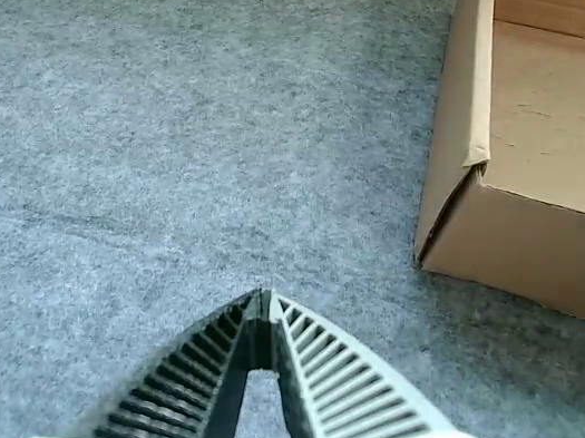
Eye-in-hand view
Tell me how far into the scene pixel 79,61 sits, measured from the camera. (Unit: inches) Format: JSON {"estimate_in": 9.4}
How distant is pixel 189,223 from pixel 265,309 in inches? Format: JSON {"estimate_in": 3.4}
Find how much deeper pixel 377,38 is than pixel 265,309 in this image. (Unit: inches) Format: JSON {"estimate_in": 5.9}
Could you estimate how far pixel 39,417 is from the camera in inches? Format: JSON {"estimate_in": 6.1}
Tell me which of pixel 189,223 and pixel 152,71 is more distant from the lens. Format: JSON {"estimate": "pixel 152,71"}
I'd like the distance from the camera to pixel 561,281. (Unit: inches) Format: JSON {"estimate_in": 6.9}
